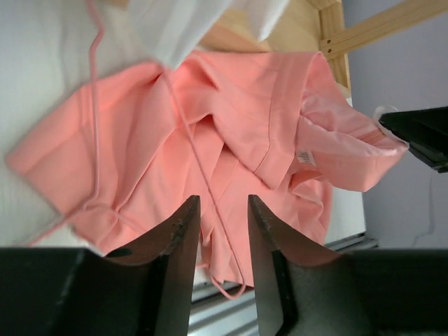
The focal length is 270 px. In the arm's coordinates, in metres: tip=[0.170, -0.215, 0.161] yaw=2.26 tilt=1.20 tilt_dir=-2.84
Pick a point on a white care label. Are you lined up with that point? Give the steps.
White care label: pixel (305, 157)
Going straight down, the gripper lands at: (118, 203)
Error right in the image ≈ 0.247 m
Error up in the image ≈ 0.066 m
Image right, in the arm's axes = (cos(yaw), sin(yaw)) = (cos(2.26), sin(2.26)) = (-0.636, 0.772)
Image up, in the arm's axes = (-sin(yaw), cos(yaw)) = (-0.772, -0.636)
Move = error right * image right + error up * image up = 0.247 * (-0.636, 0.772) + 0.066 * (-0.772, -0.636) = (-0.208, 0.149) m
Goal = tip + move = (0.170, -0.215) + (-0.208, 0.149) = (-0.038, -0.066) m
Length of the move = sqrt((-0.208)^2 + 0.149^2) = 0.256 m
Lined up (within 0.02 m)? 0.256 >= 0.02, so no
